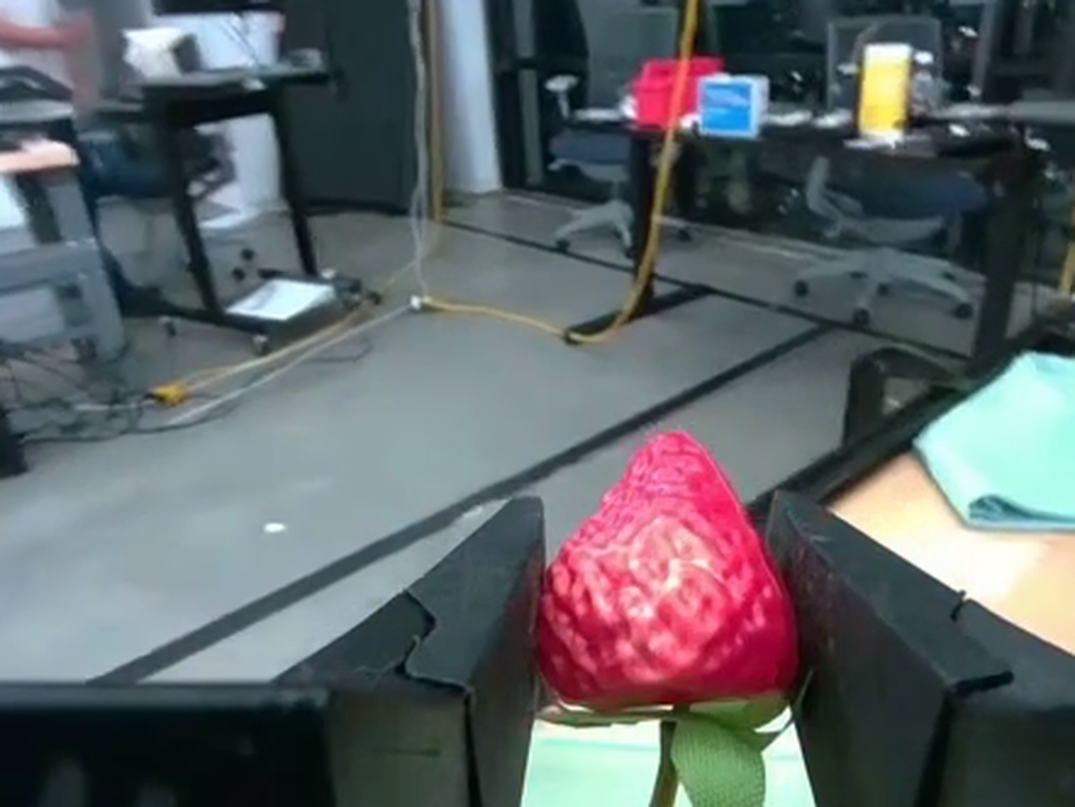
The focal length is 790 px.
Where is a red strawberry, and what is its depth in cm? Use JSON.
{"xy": [664, 613], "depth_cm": 7.9}
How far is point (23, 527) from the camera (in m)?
2.033
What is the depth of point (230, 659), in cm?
156.9
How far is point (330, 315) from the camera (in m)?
3.351
